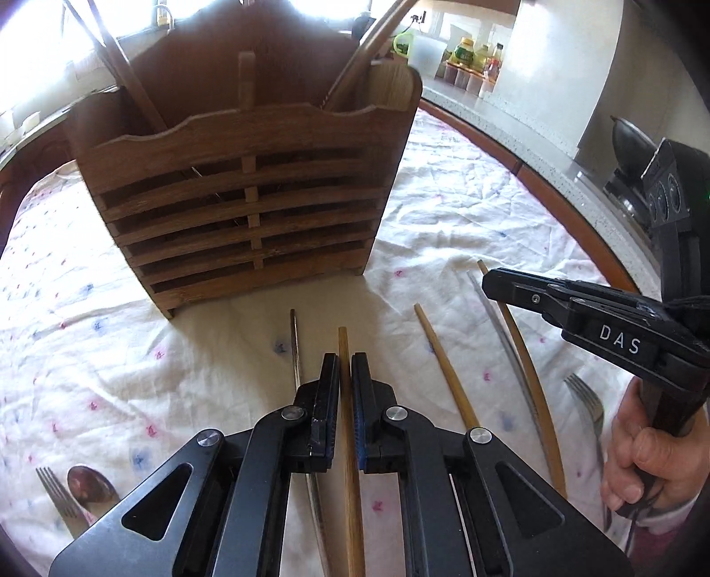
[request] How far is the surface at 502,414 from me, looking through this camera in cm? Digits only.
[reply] 14.2
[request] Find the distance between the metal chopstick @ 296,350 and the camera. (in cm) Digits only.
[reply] 15.1
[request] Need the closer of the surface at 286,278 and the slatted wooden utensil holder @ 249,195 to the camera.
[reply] slatted wooden utensil holder @ 249,195
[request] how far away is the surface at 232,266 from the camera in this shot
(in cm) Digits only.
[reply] 14.6
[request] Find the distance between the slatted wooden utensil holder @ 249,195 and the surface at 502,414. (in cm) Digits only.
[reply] 19.1
